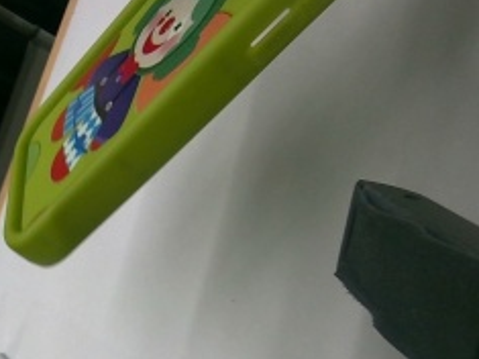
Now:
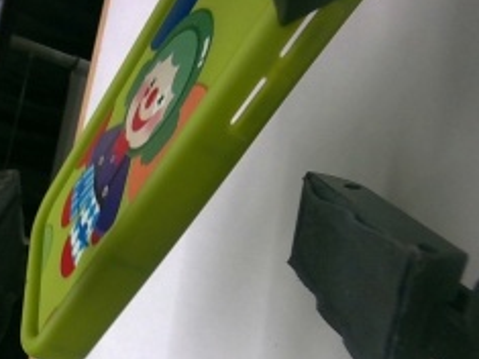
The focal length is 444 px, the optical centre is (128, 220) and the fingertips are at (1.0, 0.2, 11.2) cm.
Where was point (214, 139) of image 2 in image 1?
[233, 58]
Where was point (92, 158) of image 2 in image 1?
[92, 80]
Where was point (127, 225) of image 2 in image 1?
[135, 130]
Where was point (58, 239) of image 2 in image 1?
[47, 152]
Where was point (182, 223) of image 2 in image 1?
[193, 128]
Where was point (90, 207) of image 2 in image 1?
[89, 120]
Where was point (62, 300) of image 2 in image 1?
[52, 201]
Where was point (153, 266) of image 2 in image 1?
[154, 170]
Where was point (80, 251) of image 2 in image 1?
[76, 158]
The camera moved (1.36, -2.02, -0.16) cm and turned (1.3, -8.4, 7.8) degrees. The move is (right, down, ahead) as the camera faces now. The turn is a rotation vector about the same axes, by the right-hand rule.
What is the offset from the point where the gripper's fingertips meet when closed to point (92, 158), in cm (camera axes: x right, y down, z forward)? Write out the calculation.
Match in image 1: (92, 80)
Lens distortion: small
Corrected for the turn = (92, 80) rotated by (-1.3, 8.4, -7.8) degrees = (139, 93)
Parallax in y = 93 - 158 = -65 px
Pixels from centre = 93 - 220 = -127 px
Depth = (focal length × move down - pixels from centre × move ahead) / parallax = (444 × (-2.02) - (-127) × (-0.16)) / (-65) = (-896.88 - 20.32) / (-65) = -917.2 / (-65) = 14.1 cm
Right of the camera = (x - centre x) × depth / focal length = (92 - 128) × 14.1 / 444 = -1.1 cm
Down from the camera = (y - centre y) × depth / focal length = (158 - 220) × 14.1 / 444 = -2.0 cm
Offset = (right, down, depth) - fingertips = (-1.1, -2.0, 14.1) - (1.0, 0.2, 11.2) = (-2.1, -2.2, 2.9) cm
Between the fingers? no
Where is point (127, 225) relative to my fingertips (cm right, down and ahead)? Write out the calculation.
Match in image 1: (135, 130)
Lens distortion: small
Corrected for the turn = (135, 130) rotated by (-1.3, 8.4, -7.8) degrees = (189, 135)
Parallax in y = 135 - 225 = -90 px
Pixels from centre = 135 - 220 = -85 px
Depth = (focal length × move down - pixels from centre × move ahead) / parallax = (444 × (-2.02) - (-85) × (-0.16)) / (-90) = (-896.88 - 13.6) / (-90) = -910.48 / (-90) = 10.1 cm
Right of the camera = (x - centre x) × depth / focal length = (127 - 128) × 10.1 / 444 = 0.0 cm
Down from the camera = (y - centre y) × depth / focal length = (225 - 220) × 10.1 / 444 = 0.1 cm
Offset = (right, down, depth) - fingertips = (0.0, 0.1, 10.1) - (1.0, 0.2, 11.2) = (-1.0, -0.1, -1.1) cm
Between the fingers? yes
